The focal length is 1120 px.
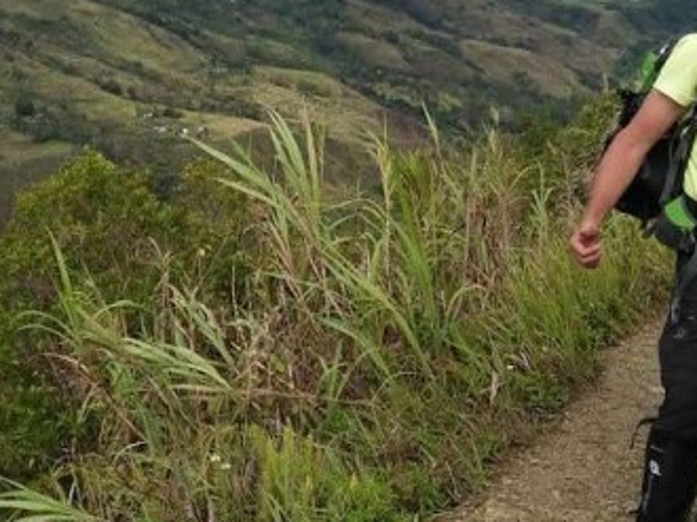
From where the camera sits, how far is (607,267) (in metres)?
6.31

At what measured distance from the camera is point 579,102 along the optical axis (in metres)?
17.0

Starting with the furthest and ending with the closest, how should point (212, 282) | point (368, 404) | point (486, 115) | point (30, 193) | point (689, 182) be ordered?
point (30, 193), point (486, 115), point (212, 282), point (368, 404), point (689, 182)

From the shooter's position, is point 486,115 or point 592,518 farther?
point 486,115

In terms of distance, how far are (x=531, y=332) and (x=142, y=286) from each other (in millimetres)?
2172

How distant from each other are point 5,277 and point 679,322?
305 inches

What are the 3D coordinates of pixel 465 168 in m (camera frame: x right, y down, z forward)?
(0.59, -0.48, 5.76)

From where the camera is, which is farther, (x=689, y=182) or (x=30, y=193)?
(x=30, y=193)

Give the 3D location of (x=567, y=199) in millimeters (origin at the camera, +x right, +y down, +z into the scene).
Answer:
(1332, -384, 7014)

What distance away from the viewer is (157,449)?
413 cm

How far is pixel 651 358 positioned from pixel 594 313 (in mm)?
390

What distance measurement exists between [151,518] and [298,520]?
0.50m

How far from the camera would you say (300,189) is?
15.4 feet

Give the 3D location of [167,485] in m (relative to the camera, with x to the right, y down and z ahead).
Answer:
(-0.64, 0.79, 4.00)

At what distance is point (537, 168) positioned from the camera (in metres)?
7.48

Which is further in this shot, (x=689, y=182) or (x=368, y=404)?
(x=368, y=404)

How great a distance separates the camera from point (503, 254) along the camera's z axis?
5.49m

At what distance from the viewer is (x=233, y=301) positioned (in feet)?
16.5

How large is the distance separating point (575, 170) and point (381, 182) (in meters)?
3.26

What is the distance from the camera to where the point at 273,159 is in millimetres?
4990

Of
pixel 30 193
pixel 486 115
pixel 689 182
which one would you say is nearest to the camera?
pixel 689 182

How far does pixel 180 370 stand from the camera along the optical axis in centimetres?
424

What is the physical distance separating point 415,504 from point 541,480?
1.77 feet
